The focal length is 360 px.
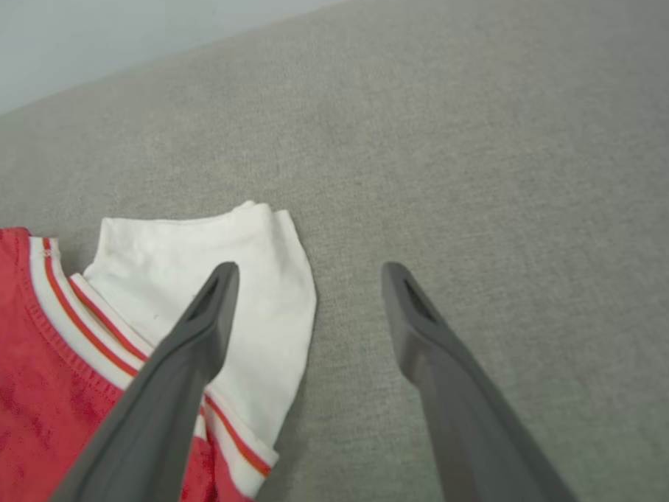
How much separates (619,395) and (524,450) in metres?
0.11

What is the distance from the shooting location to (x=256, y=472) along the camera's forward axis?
0.12m

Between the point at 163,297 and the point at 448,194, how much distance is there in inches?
6.21

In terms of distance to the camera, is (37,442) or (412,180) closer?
(37,442)

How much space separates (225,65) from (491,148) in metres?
0.24

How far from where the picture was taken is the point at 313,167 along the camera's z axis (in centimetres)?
21.6

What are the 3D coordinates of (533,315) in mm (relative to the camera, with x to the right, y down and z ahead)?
(84, 27, 157)

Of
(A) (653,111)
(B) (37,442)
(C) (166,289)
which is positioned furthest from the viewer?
(A) (653,111)

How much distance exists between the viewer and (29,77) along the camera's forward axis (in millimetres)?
513

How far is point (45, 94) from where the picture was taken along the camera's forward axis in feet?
1.76

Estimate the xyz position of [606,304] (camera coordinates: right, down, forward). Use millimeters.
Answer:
(113, 22, 155)

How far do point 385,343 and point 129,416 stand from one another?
11.7 cm

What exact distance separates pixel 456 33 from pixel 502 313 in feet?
0.73

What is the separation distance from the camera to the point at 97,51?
504mm

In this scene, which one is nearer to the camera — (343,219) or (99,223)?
(343,219)

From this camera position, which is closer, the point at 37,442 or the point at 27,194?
the point at 37,442

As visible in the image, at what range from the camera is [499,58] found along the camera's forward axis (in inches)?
9.72

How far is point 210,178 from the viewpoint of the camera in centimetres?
22.6

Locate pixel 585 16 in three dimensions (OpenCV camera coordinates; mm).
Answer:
(181, -170, 265)

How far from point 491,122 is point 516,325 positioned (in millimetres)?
122

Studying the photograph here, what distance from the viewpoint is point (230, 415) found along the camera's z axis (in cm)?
13.8

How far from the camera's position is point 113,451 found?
0.05m

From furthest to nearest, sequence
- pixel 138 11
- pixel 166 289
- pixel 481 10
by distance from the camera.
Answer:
1. pixel 138 11
2. pixel 481 10
3. pixel 166 289
